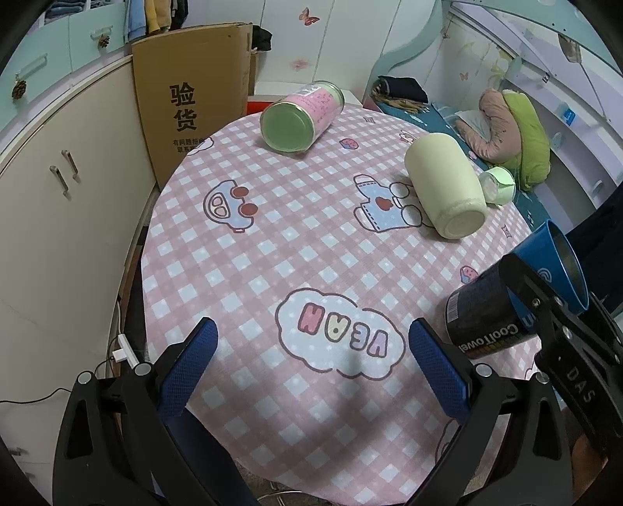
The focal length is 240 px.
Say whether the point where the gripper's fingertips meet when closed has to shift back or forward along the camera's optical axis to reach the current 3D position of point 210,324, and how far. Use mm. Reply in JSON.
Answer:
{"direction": "back", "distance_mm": 23}

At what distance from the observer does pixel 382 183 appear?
271 mm

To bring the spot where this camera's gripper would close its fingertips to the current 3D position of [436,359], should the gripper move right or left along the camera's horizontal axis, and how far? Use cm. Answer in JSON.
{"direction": "right", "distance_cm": 5.0}

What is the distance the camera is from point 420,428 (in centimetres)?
12.8

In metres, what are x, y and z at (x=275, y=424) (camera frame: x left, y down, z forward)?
(0.022, 0.106, 0.121)

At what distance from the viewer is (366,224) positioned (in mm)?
228

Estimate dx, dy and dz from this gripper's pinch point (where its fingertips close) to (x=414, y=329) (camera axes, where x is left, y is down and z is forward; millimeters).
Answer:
(-51, 3, -24)

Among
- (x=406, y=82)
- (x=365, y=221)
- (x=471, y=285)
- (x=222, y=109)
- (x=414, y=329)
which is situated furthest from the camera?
(x=406, y=82)

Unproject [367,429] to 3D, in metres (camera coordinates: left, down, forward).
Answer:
(-0.037, 0.117, 0.126)

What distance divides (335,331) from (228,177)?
0.603ft

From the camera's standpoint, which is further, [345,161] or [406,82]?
[406,82]

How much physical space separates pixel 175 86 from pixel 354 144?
2.694 ft

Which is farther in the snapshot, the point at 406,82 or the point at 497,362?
the point at 406,82

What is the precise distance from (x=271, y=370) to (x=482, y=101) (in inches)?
74.16

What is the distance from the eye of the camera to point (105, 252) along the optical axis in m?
0.634

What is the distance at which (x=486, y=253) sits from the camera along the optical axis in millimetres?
242

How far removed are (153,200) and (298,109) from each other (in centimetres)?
115.4

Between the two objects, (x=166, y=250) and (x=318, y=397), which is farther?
(x=166, y=250)

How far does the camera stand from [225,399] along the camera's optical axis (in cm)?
12.4

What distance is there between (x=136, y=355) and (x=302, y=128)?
3.092 feet

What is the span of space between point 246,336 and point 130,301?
0.954 metres

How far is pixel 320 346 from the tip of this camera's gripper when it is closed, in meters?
0.039

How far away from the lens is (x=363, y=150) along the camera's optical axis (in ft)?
1.011

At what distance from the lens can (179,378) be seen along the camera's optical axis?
7.1cm

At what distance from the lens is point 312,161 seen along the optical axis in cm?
27.0

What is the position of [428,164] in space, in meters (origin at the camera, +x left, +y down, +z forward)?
(-0.124, -0.095, 0.220)

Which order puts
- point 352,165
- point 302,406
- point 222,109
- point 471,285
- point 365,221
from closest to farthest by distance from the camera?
1. point 302,406
2. point 471,285
3. point 365,221
4. point 352,165
5. point 222,109
